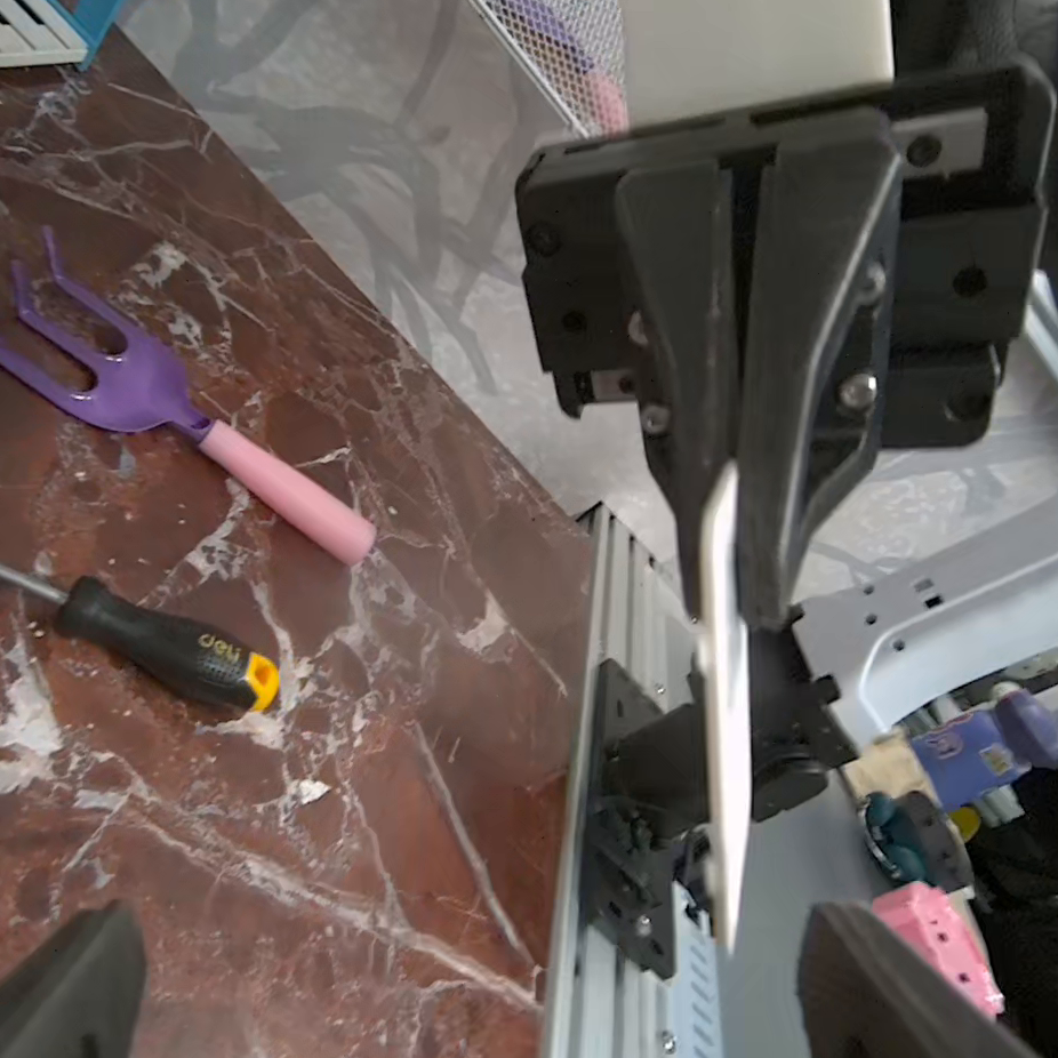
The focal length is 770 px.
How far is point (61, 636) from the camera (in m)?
0.288
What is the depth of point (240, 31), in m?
0.641
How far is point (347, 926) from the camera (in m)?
0.309
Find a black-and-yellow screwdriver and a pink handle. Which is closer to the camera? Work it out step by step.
Black-and-yellow screwdriver: at (223, 674), depth ≈ 30.3 cm
Pink handle: at (277, 483), depth ≈ 40.0 cm
Compare the depths: 30.3 < 40.0
Answer: black-and-yellow screwdriver
